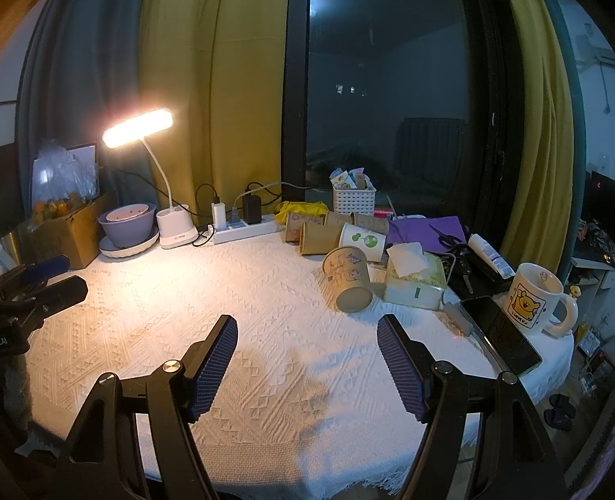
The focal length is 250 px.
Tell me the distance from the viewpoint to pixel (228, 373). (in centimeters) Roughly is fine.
24

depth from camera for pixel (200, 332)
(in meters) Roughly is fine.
0.30

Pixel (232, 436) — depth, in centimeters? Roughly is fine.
17

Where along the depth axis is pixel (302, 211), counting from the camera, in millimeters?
589

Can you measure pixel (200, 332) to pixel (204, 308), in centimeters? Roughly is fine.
5

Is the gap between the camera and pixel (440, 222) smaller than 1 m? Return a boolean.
True

